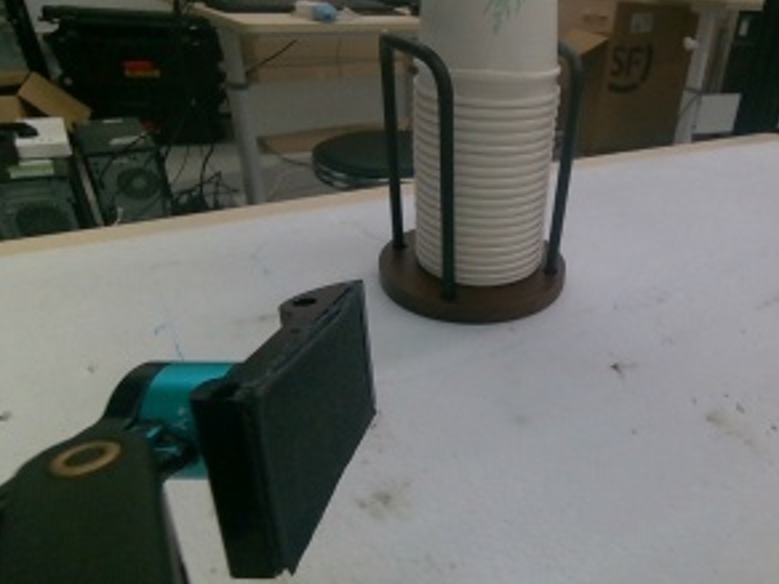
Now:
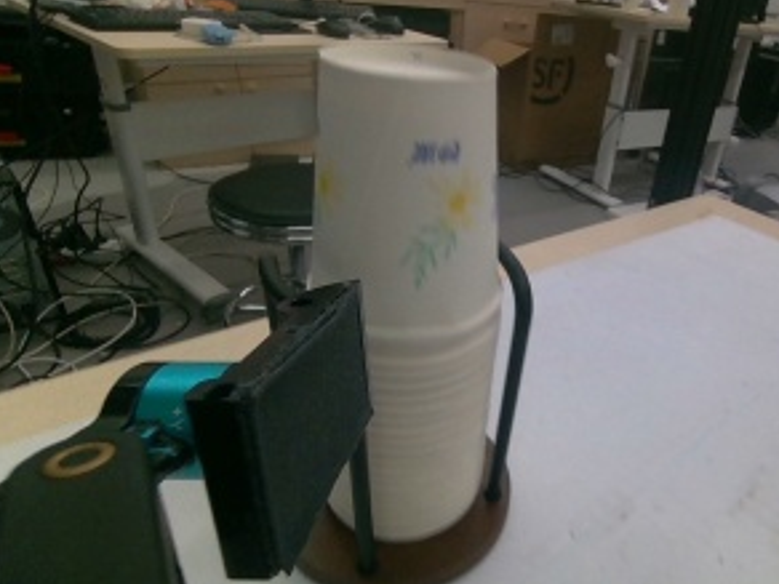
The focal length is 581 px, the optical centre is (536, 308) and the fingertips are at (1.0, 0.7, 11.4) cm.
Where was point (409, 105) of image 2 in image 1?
out of view
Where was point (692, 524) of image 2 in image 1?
[721, 310]
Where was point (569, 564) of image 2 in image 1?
[611, 321]
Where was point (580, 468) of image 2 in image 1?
[626, 272]
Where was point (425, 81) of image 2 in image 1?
out of view
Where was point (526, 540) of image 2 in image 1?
[577, 305]
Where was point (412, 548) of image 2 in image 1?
[483, 290]
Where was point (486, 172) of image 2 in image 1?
out of view
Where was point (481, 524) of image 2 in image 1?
[540, 287]
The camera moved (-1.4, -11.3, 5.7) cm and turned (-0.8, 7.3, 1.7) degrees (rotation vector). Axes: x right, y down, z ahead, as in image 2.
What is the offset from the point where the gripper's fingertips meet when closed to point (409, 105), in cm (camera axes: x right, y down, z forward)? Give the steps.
Same point in image 1: out of view, so can't triangulate
Depth ≈ 16.0 cm
Right of the camera = (x − centre x) × depth ÷ focal length = (409 − 536) × 16.0 ÷ 581 = -3.5 cm
Down from the camera = (y − centre y) × depth ÷ focal length = (105 − 308) × 16.0 ÷ 581 = -5.6 cm
Offset = (right, down, depth) − fingertips = (-3.5, -5.6, 16.0) − (1.0, 0.7, 11.4) = (-4.5, -6.3, 4.6) cm
If I closed now, would that point be between the fingertips? no
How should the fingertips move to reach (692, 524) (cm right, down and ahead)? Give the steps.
Same point in image 1: (721, 310)
Lens distortion: small
Corrected for the turn = (721, 310) rotated by (0.8, -7.3, -1.7) degrees = (642, 298)
Disparity in y = 298 − 524 = -226 px
Pixels from centre = 298 − 308 = -10 px
Depth = (focal length × move down − pixels from centre × move ahead) ÷ disparity = (581 × (-11.3) − (-10) × 5.7) ÷ (-226) = (-6565.3 − (-57)) ÷ (-226) = -6508.3 ÷ (-226) = 28.8 cm
Right of the camera = (x − centre x) × depth ÷ focal length = (692 − 536) × 28.8 ÷ 581 = 7.7 cm
Down from the camera = (y − centre y) × depth ÷ focal length = (524 − 308) × 28.8 ÷ 581 = 10.7 cm
Offset = (right, down, depth) − fingertips = (7.7, 10.7, 28.8) − (1.0, 0.7, 11.4) = (6.7, 10.0, 17.4) cm
If I closed now, would that point be between the fingertips? no
